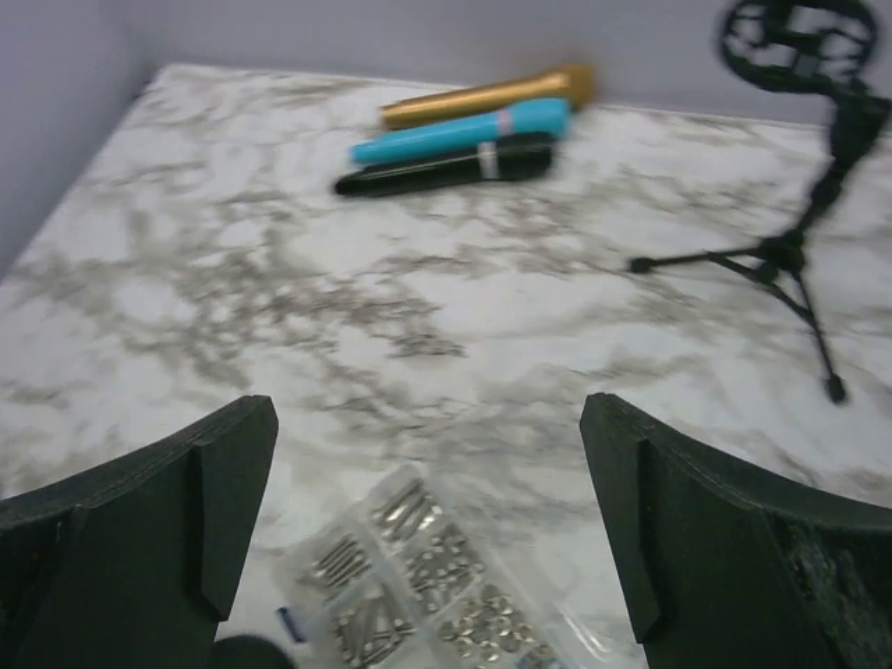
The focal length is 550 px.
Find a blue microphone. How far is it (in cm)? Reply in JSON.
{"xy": [547, 114], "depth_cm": 55.3}
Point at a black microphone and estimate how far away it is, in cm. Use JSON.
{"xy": [519, 156], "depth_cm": 54.0}
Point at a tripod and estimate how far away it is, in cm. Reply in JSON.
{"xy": [862, 112], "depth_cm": 30.7}
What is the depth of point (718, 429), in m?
0.429
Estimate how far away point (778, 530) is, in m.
0.062
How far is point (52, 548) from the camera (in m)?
0.067
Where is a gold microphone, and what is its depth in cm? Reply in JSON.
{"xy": [572, 82], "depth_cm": 56.7}
